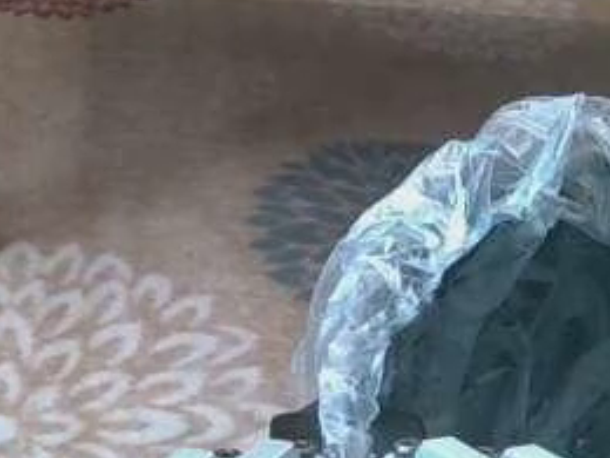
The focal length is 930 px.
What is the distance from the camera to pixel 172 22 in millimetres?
1256

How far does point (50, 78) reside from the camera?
1088 millimetres

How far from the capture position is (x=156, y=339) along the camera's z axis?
0.780m

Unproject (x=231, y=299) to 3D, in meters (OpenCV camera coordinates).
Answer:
(-0.067, 0.063, 0.832)

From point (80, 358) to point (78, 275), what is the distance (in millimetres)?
99

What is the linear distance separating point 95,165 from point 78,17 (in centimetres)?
35.3

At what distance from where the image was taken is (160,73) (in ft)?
3.732

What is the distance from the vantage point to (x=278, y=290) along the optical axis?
2.784 ft

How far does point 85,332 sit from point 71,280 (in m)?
0.065

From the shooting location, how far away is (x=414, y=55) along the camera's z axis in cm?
128.9

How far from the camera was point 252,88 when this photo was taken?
3.738ft

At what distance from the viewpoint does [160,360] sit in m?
0.762

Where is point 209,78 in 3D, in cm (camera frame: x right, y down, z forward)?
(-11.8, -18.7, 114.5)

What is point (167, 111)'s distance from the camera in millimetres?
1069

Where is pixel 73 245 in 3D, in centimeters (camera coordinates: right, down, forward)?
(-21.5, 1.5, 85.6)
